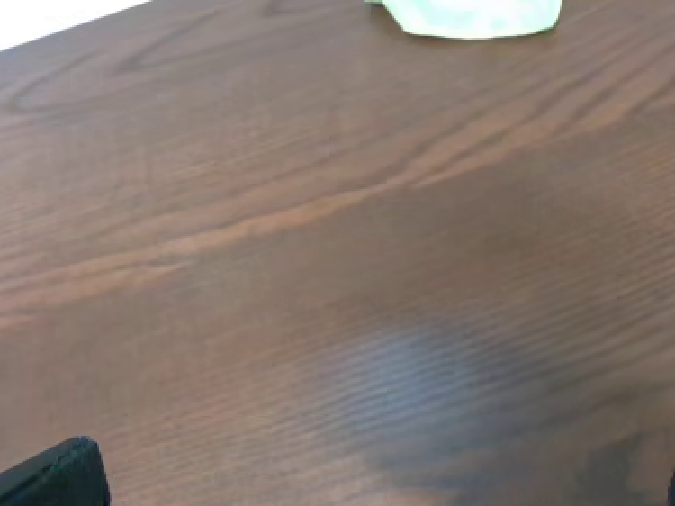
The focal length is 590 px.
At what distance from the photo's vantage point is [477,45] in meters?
0.431

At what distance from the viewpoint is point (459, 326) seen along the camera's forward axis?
29.6 centimetres

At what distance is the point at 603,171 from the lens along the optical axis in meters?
0.333

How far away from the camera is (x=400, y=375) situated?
0.943 ft

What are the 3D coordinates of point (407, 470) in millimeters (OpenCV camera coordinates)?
(32, 99, 259)

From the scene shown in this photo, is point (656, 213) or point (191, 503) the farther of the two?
point (656, 213)

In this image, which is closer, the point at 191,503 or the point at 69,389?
the point at 191,503

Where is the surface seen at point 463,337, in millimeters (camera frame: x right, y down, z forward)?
(64, 43, 292)

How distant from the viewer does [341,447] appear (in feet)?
0.897

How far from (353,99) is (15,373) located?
280 mm

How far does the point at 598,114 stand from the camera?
36.2 cm

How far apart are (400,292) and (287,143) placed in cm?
15.5

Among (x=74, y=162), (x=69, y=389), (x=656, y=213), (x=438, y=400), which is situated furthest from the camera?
(x=74, y=162)

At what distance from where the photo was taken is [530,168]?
1.141 feet

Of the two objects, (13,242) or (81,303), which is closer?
(81,303)

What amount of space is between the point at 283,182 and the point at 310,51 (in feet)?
0.479

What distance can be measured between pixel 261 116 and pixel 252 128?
0.014m

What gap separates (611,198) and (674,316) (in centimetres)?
8.0

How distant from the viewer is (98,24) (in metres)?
0.592

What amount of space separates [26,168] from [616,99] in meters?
0.435

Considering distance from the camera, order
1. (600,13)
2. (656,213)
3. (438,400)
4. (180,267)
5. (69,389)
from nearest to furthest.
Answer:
1. (438,400)
2. (656,213)
3. (69,389)
4. (180,267)
5. (600,13)

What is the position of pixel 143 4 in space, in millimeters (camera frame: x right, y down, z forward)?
(-189, -244, 597)

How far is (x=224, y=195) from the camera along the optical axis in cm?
40.0
